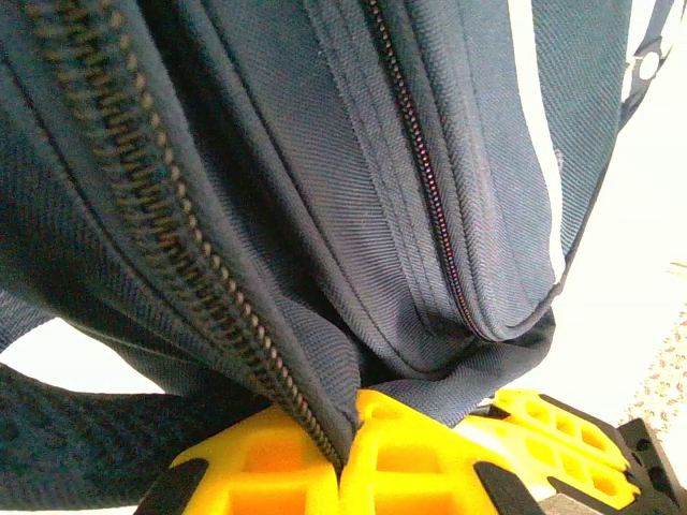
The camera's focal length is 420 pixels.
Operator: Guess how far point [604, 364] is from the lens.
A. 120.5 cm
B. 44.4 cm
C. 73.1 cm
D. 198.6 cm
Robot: C
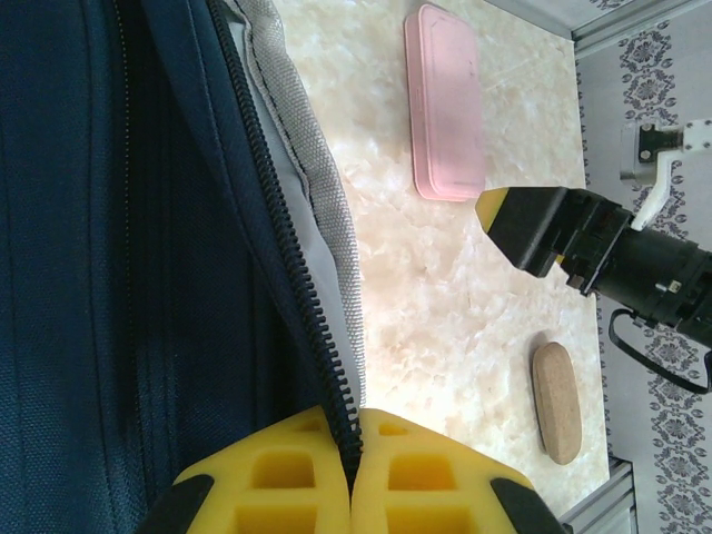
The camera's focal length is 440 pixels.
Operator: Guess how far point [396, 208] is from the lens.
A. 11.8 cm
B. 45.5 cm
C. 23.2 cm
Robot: B
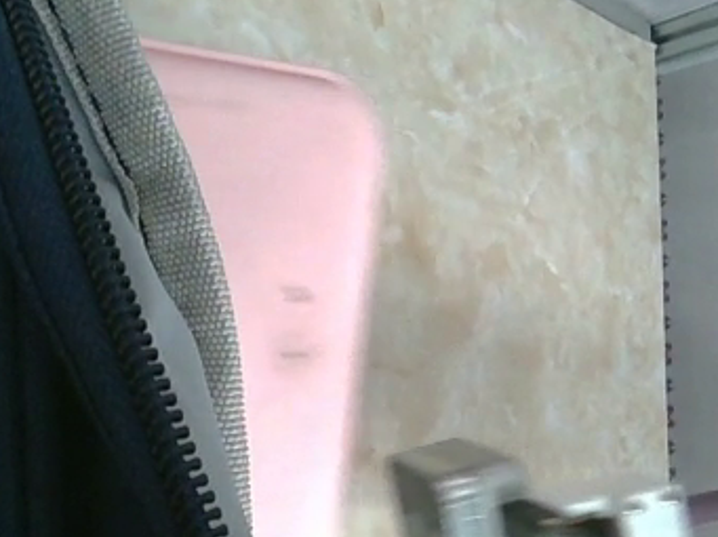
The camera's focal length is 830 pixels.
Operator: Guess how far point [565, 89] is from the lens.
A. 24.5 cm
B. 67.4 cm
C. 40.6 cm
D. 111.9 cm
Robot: B
